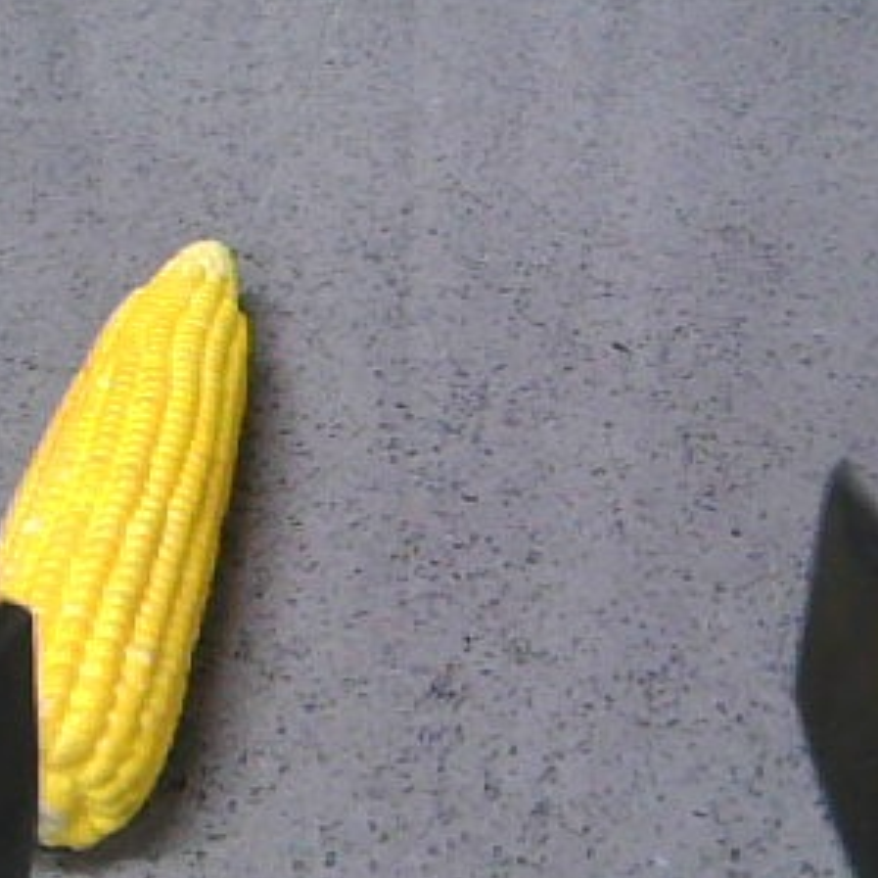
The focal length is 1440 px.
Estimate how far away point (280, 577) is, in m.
0.368
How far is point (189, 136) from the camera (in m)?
0.523
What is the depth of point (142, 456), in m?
0.337
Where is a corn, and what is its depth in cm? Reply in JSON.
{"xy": [107, 541], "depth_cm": 31.5}
